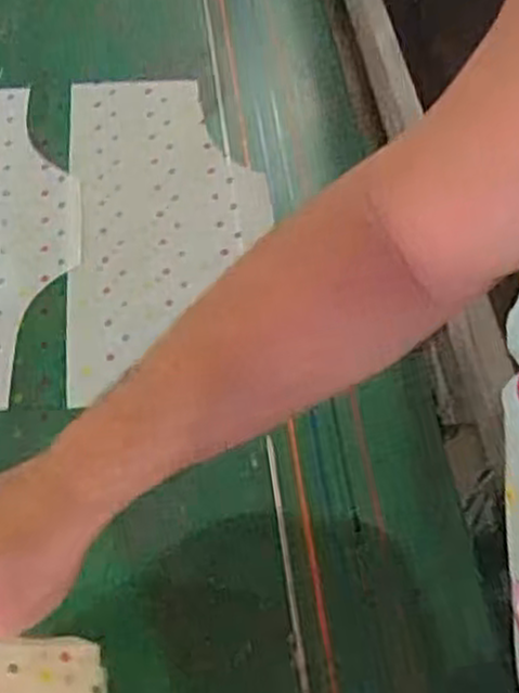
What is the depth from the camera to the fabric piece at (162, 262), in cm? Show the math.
Edge pixels: (86, 84), (86, 407)
True size across the view ≈ 26.4 cm
Size in pixels = 407 − 84 = 323 px
Focal length ≈ 830 px
Depth = focal length × true size ÷ size in pixels = 830 × 26.4 ÷ 323 = 67.8 cm
